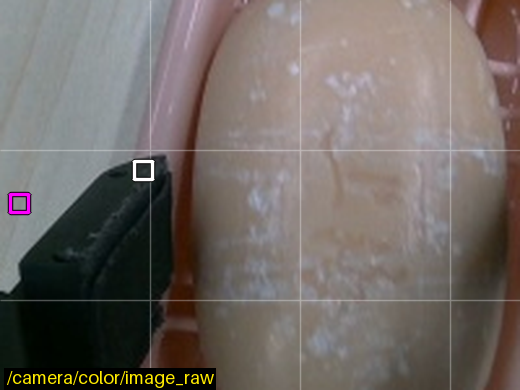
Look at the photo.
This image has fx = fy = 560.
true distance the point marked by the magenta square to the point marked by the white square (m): 0.069
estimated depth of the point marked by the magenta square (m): 0.145
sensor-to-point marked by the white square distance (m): 0.090
